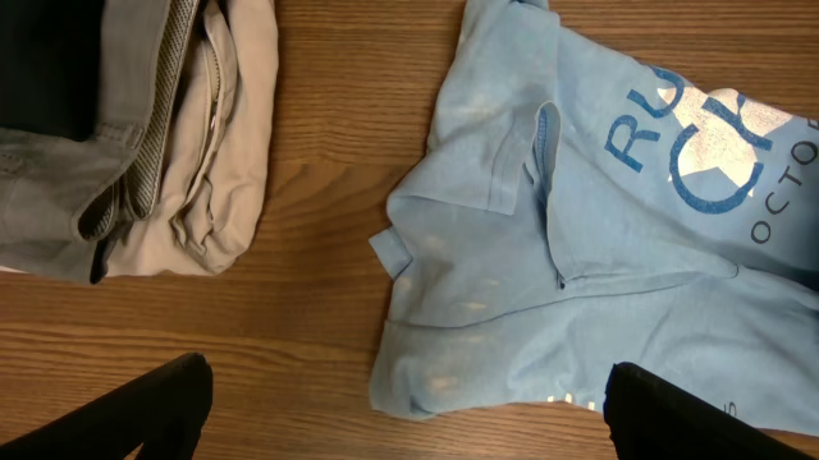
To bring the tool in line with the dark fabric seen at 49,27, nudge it left.
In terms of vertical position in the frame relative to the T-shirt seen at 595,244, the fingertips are further down.
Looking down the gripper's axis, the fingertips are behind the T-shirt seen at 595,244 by 6 inches.
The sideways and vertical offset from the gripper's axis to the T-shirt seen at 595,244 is 4 inches right and 2 inches down.
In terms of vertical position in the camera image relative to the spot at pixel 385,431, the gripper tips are further up.
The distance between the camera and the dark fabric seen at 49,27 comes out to 7 inches.
